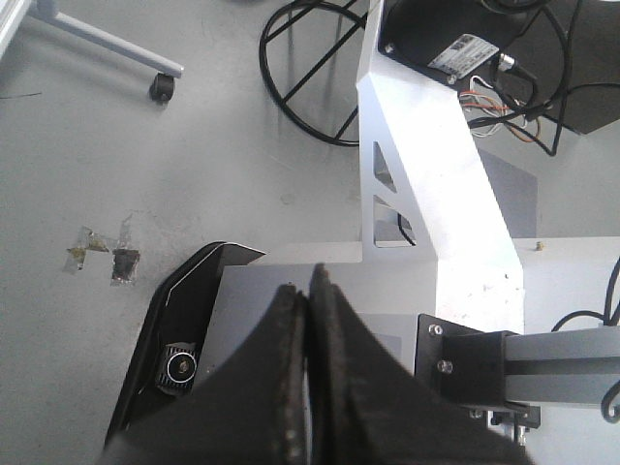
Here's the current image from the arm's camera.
the caster wheel at <163, 89> distance from lens (cm): 114.7
the spot at <594, 401> vs the spot at <299, 405> nearer camera: spot at <299, 405>
dist the spot at <594, 401> to the caster wheel at <163, 89> (cm): 109.1
the spot at <214, 329> camera depth (cm): 90.2
which nearer the spot at <157, 157> or the spot at <340, 177>: spot at <157, 157>
the spot at <395, 387> vs the spot at <39, 298> nearer: spot at <395, 387>
